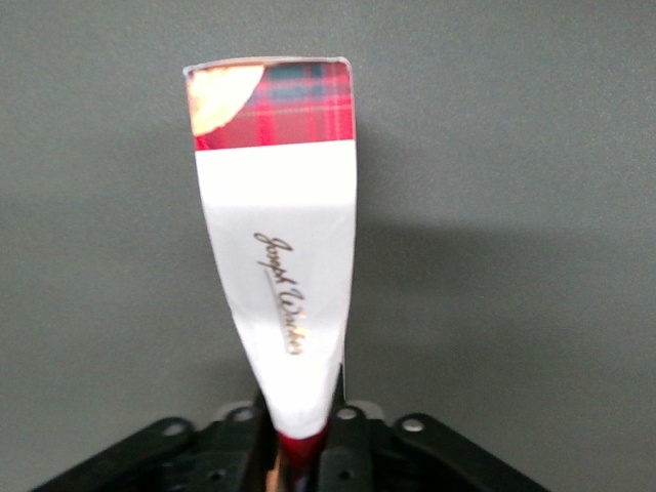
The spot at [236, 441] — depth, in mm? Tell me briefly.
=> Somewhere near 103 mm.
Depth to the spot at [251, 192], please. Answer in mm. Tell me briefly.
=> The spot at [251, 192] sits about 101 mm away.
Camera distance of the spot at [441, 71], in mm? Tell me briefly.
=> It's about 163 mm away.
